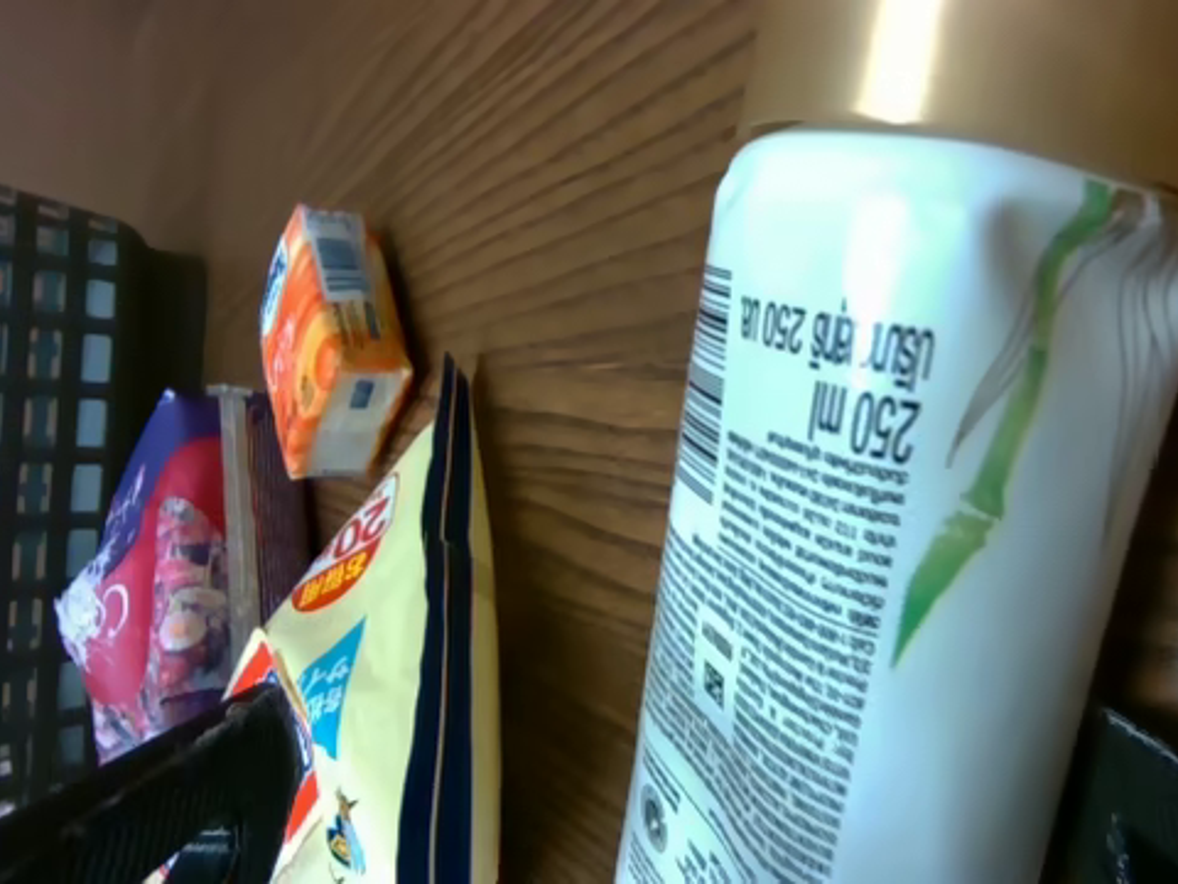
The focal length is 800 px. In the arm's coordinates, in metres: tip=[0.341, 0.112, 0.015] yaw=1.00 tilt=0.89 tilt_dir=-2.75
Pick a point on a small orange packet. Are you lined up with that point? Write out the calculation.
Small orange packet: pixel (337, 369)
Where the gripper would land if lowered vertically: (675, 731)
Gap right in the image ≈ -0.155 m
Gap up in the image ≈ 0.058 m
Image right, in the arm's axes = (cos(yaw), sin(yaw)) = (cos(1.00), sin(1.00)) = (0.540, 0.841)
Image up, in the arm's axes = (-sin(yaw), cos(yaw)) = (-0.841, 0.540)
Move = gap right * image right + gap up * image up = -0.155 * (0.540, 0.841) + 0.058 * (-0.841, 0.540) = (-0.132, -0.099) m
New position = tip + move = (0.341, 0.112) + (-0.132, -0.099) = (0.209, 0.013) m
Distance to move = sqrt((-0.132)^2 + (-0.099)^2) = 0.165 m
Lined up (within 0.02 m)? 0.165 >= 0.02, so no
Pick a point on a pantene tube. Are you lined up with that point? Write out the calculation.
Pantene tube: pixel (955, 283)
Where the gripper would land if lowered vertically: (675, 731)
Gap right in the image ≈ 0.039 m
Gap up in the image ≈ 0.046 m
Image right, in the arm's axes = (cos(yaw), sin(yaw)) = (cos(1.00), sin(1.00)) = (0.540, 0.841)
Image up, in the arm's axes = (-sin(yaw), cos(yaw)) = (-0.841, 0.540)
Move = gap right * image right + gap up * image up = 0.039 * (0.540, 0.841) + 0.046 * (-0.841, 0.540) = (-0.018, 0.058) m
New position = tip + move = (0.341, 0.112) + (-0.018, 0.058) = (0.323, 0.170) m
Distance to move = sqrt((-0.018)^2 + 0.058^2) = 0.061 m
Lined up (within 0.02 m)? 0.061 >= 0.02, so no
